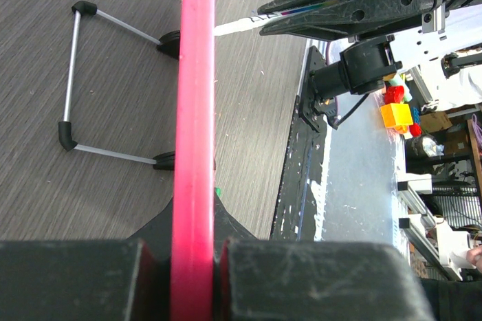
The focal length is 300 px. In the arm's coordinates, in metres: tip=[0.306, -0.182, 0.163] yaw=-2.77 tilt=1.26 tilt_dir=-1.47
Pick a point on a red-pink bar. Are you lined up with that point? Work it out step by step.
Red-pink bar: pixel (192, 245)
Where the gripper would land, going straight down: (86, 216)
Offset right in the image ≈ -0.055 m (as if seen from straight overhead; perspective puts the point's pixel right of the landing spot)
Offset up in the image ≈ -0.025 m
Image right, in the arm's axes = (cos(yaw), sin(yaw)) = (cos(-2.77), sin(-2.77)) = (-0.932, -0.363)
Image up, in the arm's axes = (-sin(yaw), cos(yaw)) = (0.363, -0.932)
Move = offset right × image right + offset up × image up = -0.055 × (-0.932, -0.363) + (-0.025) × (0.363, -0.932) = (0.042, 0.043) m
Target = tip + move = (0.306, -0.182) + (0.042, 0.043) = (0.348, -0.139) m
Length of the move = √(0.042² + 0.043²) = 0.060 m
Lined up (within 0.02 m)? 0.060 ≥ 0.02, so no
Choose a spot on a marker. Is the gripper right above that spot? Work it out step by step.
Marker: pixel (247, 23)
Where the gripper would land, going straight down: (86, 216)
Offset right in the image ≈ 0.076 m
Offset up in the image ≈ 0.158 m
Image right, in the arm's axes = (cos(yaw), sin(yaw)) = (cos(-2.77), sin(-2.77)) = (-0.932, -0.363)
Image up, in the arm's axes = (-sin(yaw), cos(yaw)) = (0.363, -0.932)
Move = offset right × image right + offset up × image up = 0.076 × (-0.932, -0.363) + 0.158 × (0.363, -0.932) = (-0.013, -0.175) m
Target = tip + move = (0.306, -0.182) + (-0.013, -0.175) = (0.293, -0.357) m
Length of the move = √((-0.013)² + (-0.175)²) = 0.175 m
Lined up (within 0.02 m)? 0.175 ≥ 0.02, so no
